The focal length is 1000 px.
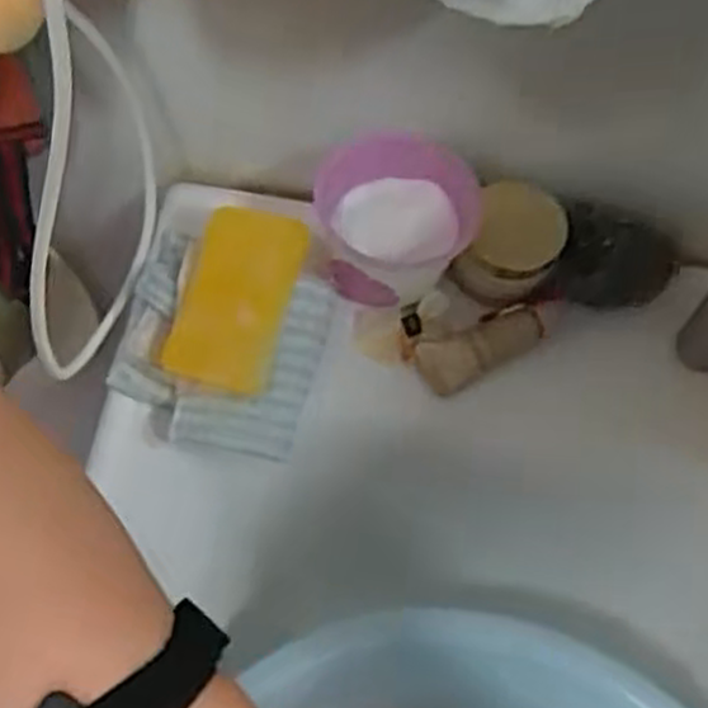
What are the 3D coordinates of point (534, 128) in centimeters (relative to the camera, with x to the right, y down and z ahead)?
(9.8, -12.5, 57.4)

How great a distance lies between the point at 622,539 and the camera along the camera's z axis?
61.5cm

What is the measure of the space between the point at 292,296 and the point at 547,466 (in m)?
0.19

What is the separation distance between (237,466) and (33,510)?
26.3 cm

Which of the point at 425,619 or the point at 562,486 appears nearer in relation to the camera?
the point at 425,619

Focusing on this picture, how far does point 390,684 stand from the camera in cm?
52.4

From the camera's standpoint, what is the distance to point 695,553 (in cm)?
61.3

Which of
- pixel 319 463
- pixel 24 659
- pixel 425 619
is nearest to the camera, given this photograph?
pixel 24 659

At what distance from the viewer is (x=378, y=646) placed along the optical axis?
51.9 centimetres

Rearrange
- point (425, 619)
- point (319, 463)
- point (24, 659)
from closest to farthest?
point (24, 659), point (425, 619), point (319, 463)

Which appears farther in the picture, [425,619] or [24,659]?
[425,619]

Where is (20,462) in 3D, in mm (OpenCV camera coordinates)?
(-105, 34, 305)

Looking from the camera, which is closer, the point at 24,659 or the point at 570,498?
the point at 24,659

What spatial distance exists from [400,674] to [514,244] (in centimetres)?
24.2

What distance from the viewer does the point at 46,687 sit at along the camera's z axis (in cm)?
28.7

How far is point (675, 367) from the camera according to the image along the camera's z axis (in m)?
0.58

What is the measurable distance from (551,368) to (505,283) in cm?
5.5

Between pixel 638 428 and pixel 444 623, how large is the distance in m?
0.17

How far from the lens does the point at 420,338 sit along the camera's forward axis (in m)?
0.58

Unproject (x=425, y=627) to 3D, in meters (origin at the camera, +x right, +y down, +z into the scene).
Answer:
(0.036, 0.142, 0.523)

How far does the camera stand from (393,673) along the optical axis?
1.713ft

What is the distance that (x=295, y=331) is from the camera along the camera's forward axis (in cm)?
54.9

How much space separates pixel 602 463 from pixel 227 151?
0.962 ft
